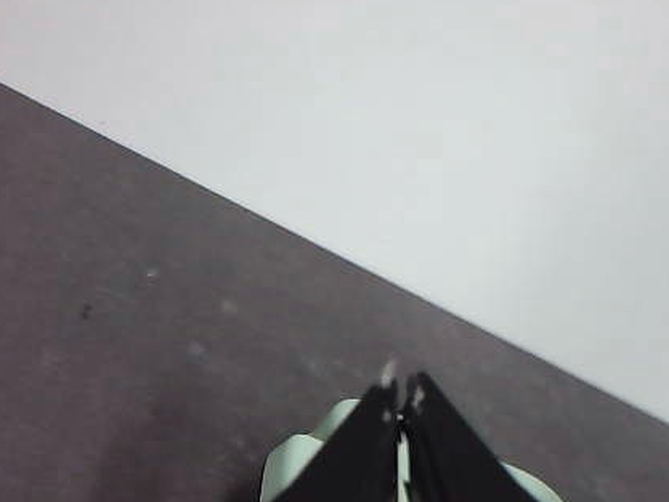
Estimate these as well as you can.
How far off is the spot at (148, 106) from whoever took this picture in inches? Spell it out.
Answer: Twenty-eight inches
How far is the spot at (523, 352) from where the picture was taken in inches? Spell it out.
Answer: Thirty-three inches
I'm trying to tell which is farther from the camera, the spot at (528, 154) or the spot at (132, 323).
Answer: The spot at (528, 154)
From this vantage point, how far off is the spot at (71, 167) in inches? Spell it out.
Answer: Twenty-five inches
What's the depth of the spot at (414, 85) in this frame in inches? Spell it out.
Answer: Twenty-eight inches
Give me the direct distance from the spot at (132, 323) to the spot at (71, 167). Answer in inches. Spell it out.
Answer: Eight inches
